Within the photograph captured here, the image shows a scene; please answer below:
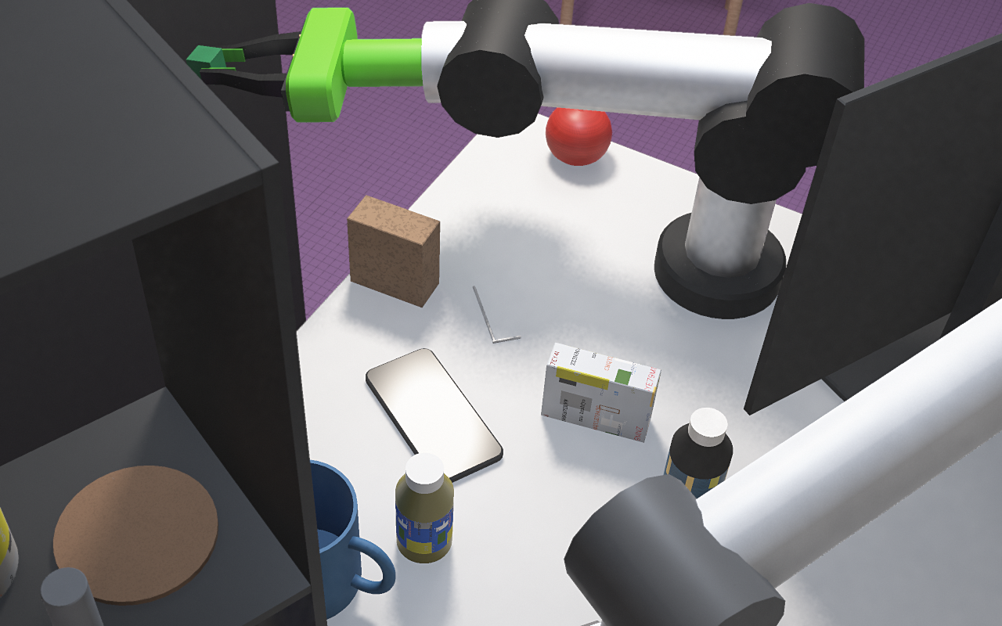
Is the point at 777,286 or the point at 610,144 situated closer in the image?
the point at 777,286

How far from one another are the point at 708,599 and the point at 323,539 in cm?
49.3

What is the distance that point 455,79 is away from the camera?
1.16 meters

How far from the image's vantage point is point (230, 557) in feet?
2.28

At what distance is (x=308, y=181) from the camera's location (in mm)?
2769

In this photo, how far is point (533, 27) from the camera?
116.6 cm

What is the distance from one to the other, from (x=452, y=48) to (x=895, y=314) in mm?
461

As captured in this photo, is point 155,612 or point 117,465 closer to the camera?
point 155,612

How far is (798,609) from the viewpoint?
1032 millimetres

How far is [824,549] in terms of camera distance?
0.68 metres

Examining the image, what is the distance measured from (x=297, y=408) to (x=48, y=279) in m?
0.91

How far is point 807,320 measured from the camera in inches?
38.94

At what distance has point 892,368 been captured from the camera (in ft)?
3.94

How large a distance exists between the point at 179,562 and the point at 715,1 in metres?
2.90

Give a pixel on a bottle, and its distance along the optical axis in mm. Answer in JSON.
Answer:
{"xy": [701, 451], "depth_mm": 1026}

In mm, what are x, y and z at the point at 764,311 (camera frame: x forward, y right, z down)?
(1258, 261, -1)

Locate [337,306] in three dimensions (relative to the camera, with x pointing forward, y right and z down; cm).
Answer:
(123.6, -15.9, -0.6)

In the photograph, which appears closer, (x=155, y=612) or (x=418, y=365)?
(x=155, y=612)
